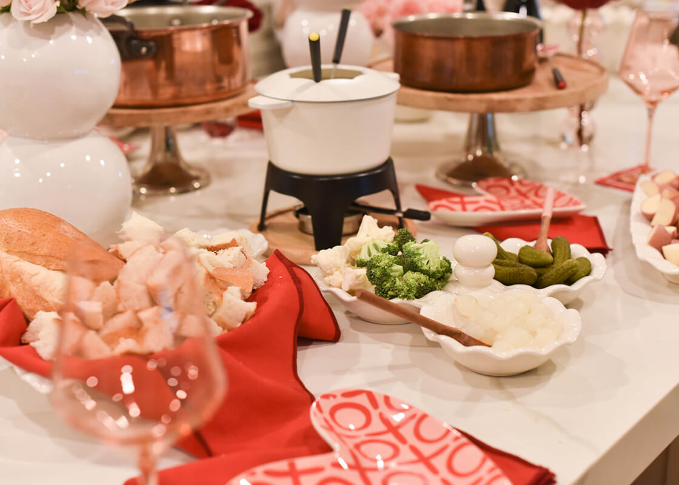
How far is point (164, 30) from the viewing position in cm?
128

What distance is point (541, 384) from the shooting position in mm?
791

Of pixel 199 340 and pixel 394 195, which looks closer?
pixel 199 340

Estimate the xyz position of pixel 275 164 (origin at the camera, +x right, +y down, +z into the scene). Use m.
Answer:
(-0.11, -0.13, 1.15)

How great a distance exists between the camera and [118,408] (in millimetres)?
580

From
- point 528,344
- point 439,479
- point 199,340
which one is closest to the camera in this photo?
point 199,340

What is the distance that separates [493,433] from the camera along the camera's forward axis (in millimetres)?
714

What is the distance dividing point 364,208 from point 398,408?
536 millimetres

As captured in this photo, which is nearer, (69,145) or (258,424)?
(258,424)

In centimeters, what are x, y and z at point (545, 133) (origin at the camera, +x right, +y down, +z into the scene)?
(60, -32, 198)

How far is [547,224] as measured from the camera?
1093 millimetres

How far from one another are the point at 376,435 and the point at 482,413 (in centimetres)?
14

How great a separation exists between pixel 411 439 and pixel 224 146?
134 cm

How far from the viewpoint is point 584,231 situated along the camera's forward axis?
120 centimetres

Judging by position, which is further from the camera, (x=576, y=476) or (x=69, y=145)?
(x=69, y=145)

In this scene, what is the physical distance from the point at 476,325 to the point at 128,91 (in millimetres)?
864

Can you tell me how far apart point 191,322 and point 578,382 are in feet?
1.58

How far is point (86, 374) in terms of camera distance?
0.55 metres

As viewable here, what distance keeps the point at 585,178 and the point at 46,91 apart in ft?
3.74

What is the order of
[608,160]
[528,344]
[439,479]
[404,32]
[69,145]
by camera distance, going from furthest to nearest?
[608,160] → [404,32] → [69,145] → [528,344] → [439,479]

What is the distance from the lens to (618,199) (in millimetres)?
1423

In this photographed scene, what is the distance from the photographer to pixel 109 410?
55cm

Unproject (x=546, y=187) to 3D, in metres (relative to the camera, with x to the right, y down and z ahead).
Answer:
(0.41, -0.11, 1.37)
